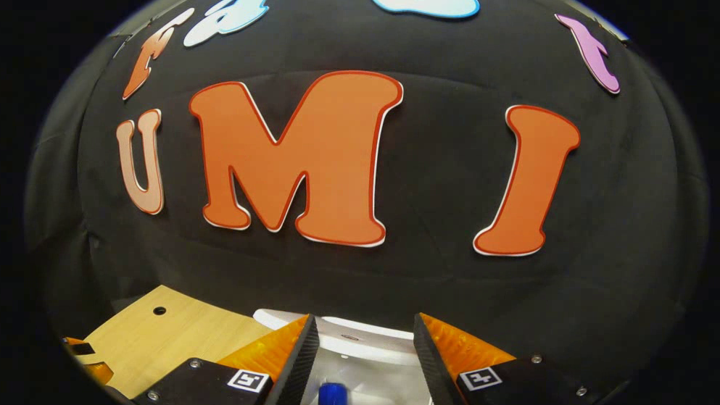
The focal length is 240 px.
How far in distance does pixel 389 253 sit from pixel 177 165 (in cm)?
45.4

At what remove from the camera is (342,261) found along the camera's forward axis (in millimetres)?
397

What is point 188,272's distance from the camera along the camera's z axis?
50.8cm

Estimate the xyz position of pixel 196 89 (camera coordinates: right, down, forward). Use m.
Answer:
(-0.288, -0.237, 0.291)

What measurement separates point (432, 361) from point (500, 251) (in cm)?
33.8

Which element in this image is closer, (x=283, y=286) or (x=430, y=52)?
(x=430, y=52)

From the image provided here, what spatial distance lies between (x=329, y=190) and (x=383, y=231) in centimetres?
11.1

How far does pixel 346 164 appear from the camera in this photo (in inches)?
12.71

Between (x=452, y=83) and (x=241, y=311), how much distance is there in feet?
2.532

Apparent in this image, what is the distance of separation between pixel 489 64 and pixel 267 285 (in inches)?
24.49

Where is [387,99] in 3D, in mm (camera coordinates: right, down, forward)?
(36, -155, 280)

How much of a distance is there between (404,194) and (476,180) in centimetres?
11.1

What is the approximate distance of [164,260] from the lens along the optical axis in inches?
20.12

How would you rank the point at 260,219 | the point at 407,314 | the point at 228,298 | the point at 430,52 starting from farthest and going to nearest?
the point at 228,298, the point at 407,314, the point at 260,219, the point at 430,52

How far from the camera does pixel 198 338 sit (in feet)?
1.417

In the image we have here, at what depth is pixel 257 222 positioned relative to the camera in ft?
1.267

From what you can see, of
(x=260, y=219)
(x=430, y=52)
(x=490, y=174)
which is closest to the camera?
(x=430, y=52)

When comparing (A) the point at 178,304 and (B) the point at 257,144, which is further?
(A) the point at 178,304

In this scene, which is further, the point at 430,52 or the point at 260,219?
the point at 260,219

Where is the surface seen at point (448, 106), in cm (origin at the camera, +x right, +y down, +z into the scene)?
(11.8, -15.0, 27.6)

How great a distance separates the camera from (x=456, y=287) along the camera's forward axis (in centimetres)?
39.2

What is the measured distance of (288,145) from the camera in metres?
0.319

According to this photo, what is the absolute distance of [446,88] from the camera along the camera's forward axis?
0.872 feet
